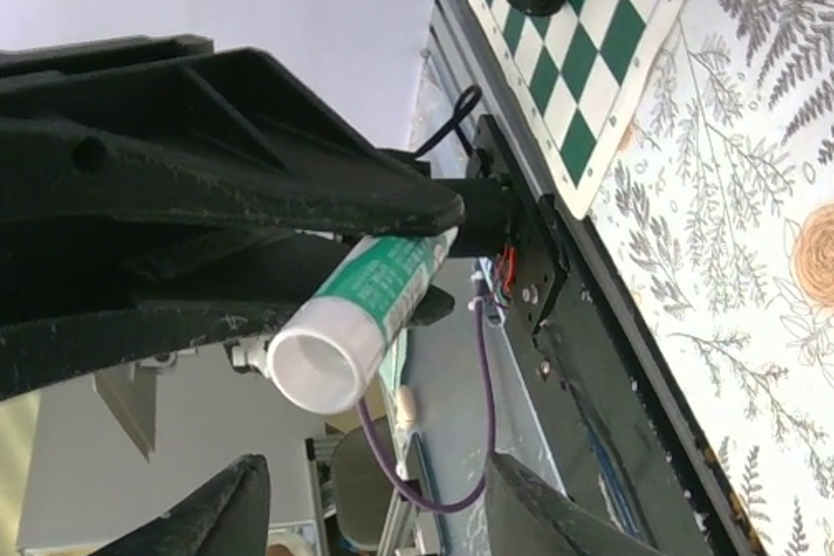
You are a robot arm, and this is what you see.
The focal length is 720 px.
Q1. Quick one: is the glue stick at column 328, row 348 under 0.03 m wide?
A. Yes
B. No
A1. A. Yes

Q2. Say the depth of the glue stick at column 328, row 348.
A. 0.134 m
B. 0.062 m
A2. A. 0.134 m

